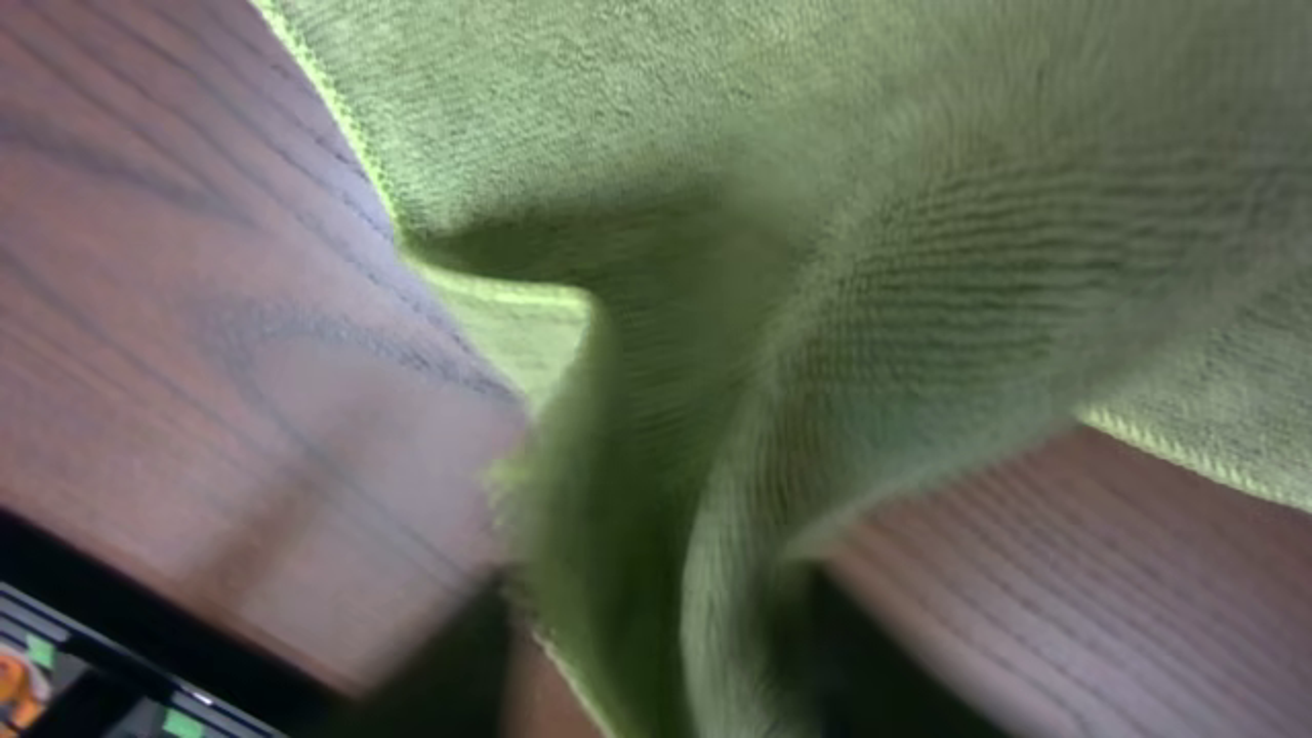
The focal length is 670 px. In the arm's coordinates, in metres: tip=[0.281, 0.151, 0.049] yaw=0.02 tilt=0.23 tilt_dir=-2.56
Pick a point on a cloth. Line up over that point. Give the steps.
Cloth: at (831, 238)
Going straight down, the gripper lands at: (696, 418)
Gap right in the picture ≈ 0.022 m
Gap up in the picture ≈ 0.038 m
Picture right, in the arm's axes = (cos(yaw), sin(yaw)) = (cos(0.02), sin(0.02)) = (1.000, 0.020)
Picture up, in the arm's axes = (-sin(yaw), cos(yaw)) = (-0.020, 1.000)
Move = gap right · picture right + gap up · picture up = 0.022 · (1.000, 0.020) + 0.038 · (-0.020, 1.000) = (0.021, 0.038) m
Target = tip + move = (0.281, 0.151) + (0.021, 0.038) = (0.302, 0.189) m
Length of the move = √(0.021² + 0.038²) = 0.043 m
Already lined up (within 0.02 m)? 0.043 ≥ 0.02, so no
